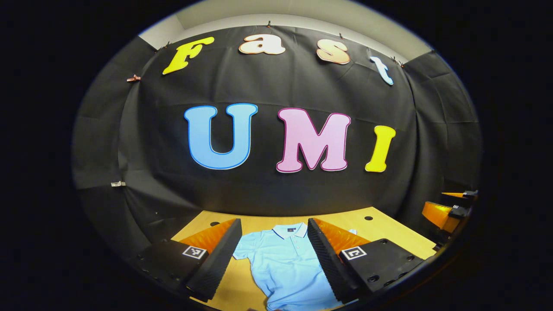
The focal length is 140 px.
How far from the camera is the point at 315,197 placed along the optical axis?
2.194 ft

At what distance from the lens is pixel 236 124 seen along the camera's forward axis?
0.55m

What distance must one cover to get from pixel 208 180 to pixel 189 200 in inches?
8.69

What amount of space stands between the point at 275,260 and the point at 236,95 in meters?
0.76

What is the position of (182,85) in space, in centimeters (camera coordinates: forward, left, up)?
(48.1, 49.2, 42.1)

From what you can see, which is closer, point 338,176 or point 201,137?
point 201,137

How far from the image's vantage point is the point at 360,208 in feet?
2.41

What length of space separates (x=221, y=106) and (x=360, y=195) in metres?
0.91

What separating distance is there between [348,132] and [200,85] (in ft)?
2.51

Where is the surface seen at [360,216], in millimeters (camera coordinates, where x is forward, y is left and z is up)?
(656, -476, -386)

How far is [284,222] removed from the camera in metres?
0.66

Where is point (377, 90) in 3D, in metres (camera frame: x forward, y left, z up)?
(0.592, -0.602, 0.468)

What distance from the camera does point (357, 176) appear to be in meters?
0.66

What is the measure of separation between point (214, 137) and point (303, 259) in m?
0.65

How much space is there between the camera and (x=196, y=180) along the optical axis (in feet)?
1.91

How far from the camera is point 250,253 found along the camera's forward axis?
1.303ft

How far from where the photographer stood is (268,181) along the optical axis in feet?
2.02

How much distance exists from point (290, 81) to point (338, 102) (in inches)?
10.05

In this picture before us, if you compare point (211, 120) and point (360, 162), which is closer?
point (211, 120)

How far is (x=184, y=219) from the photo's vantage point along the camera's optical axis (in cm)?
60.1
